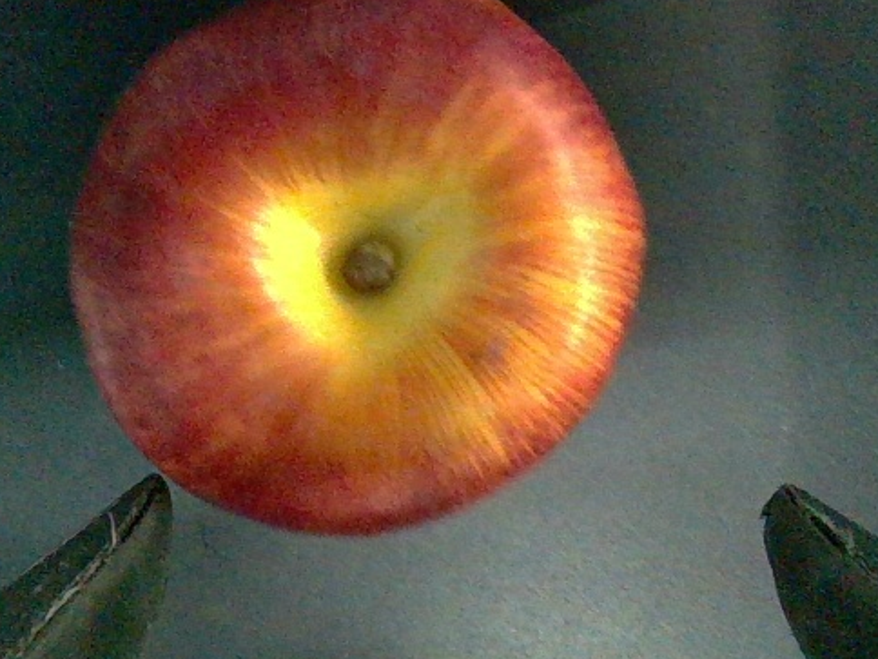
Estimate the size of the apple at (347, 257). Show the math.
Real span ≈ 7.0 cm
Edges: (99, 382), (608, 127)
Apparent span = √((608 - 99)² + (382 - 127)²) = 569 px
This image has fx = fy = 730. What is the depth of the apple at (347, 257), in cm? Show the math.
Distance from the camera = focal length × real span / apparent span = 730 × 7.0 / 569 = 9.0 cm
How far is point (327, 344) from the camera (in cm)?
8.4
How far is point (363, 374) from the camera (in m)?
0.084
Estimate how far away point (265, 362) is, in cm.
8.4
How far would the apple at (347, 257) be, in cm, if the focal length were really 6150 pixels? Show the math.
Distance from the camera = focal length × real span / apparent span = 6150 × 7.0 / 569 = 75.7 cm
